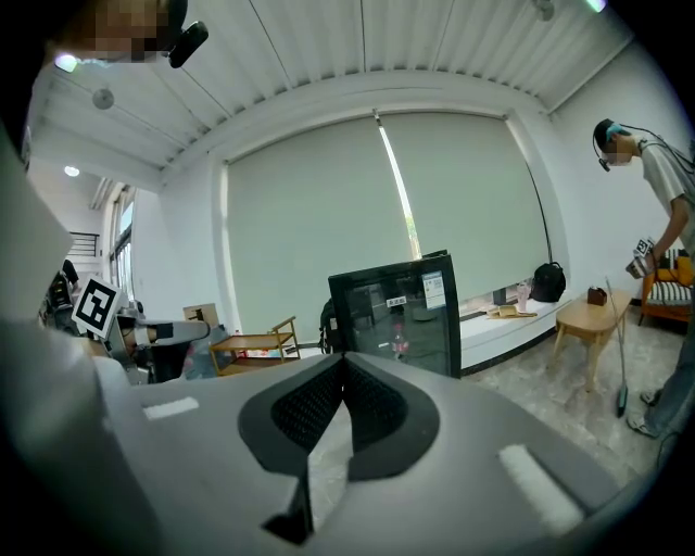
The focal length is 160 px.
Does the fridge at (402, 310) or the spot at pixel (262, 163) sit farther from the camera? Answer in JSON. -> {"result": "spot at pixel (262, 163)"}
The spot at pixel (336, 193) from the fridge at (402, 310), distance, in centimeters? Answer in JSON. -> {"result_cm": 115.1}
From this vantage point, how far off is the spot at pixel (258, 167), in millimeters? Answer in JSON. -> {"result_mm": 1334}
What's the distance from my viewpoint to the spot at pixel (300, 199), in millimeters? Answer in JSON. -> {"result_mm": 1299}
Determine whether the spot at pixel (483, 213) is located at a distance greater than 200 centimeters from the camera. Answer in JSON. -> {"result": false}
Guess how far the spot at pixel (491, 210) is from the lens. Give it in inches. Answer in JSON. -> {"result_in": 43.5}
